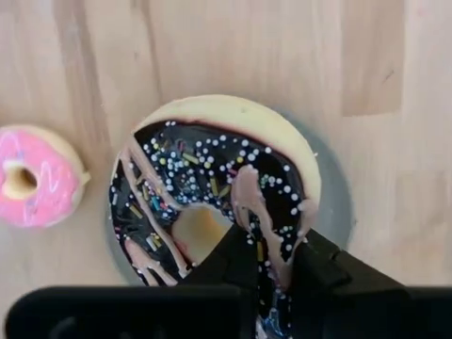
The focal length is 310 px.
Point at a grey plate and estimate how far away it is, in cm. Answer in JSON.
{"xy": [334, 224], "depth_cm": 26.7}
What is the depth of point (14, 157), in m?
0.224
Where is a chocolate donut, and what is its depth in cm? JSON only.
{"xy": [215, 153], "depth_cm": 8.2}
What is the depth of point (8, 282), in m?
0.288
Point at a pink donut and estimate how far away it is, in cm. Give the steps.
Pixel: (29, 175)
Opposite edges: (2, 218), (51, 132)
Span in pixels = √((51 − 2)² + (218 − 132)²) = 99 px
True span ≈ 8.0 cm
Distance = focal length × true span / span in pixels = 310 × 8.0 / 99 = 25.1 cm
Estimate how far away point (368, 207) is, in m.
0.263
